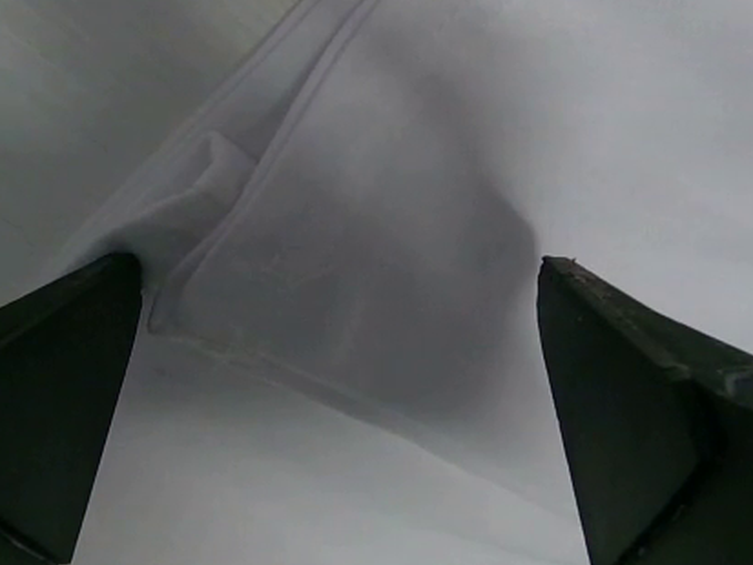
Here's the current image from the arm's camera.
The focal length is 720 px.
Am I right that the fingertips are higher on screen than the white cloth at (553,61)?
No.
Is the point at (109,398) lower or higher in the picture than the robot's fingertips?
The point at (109,398) is lower in the picture.
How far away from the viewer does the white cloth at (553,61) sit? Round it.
Depth: 5 inches.
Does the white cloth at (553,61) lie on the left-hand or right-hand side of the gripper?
right
